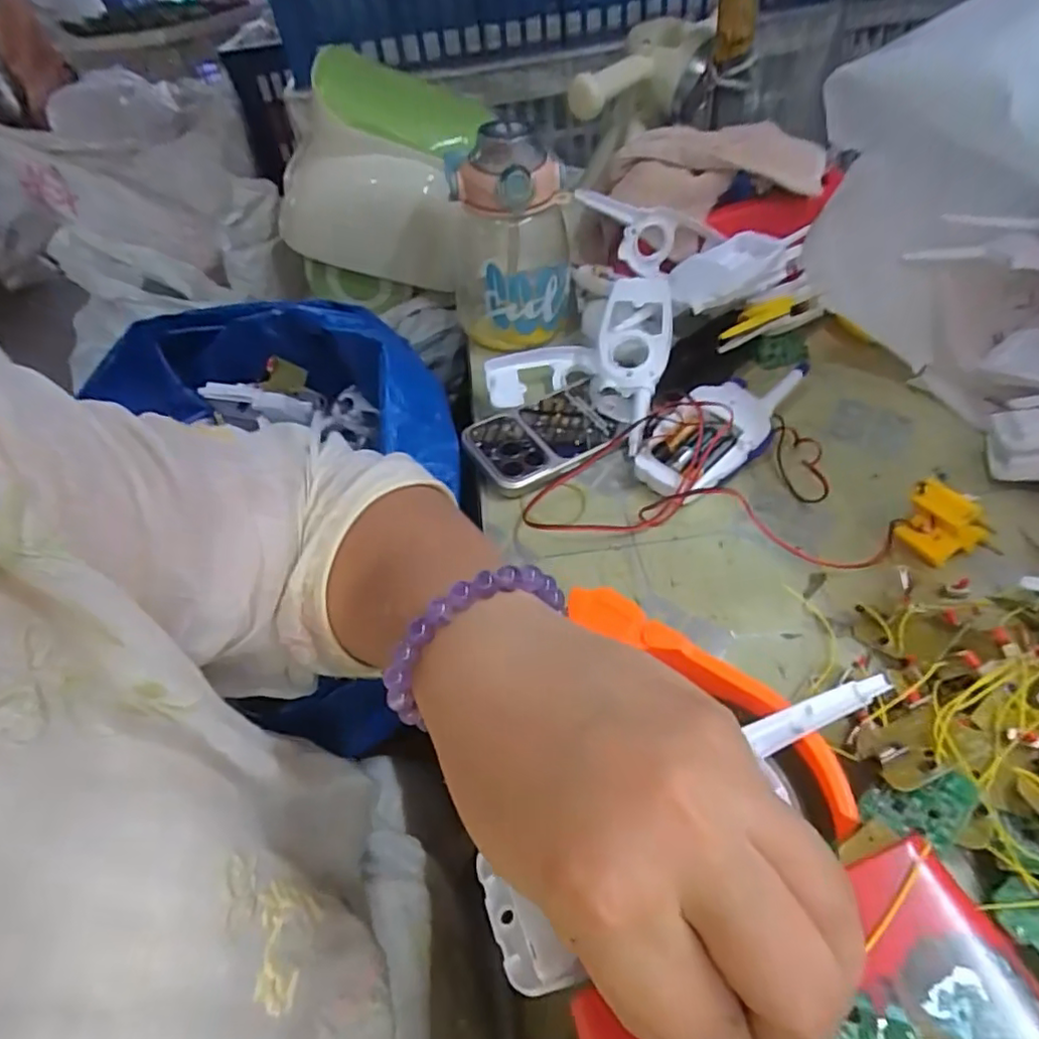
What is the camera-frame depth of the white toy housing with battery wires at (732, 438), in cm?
45.9
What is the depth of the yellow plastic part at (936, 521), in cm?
36.6
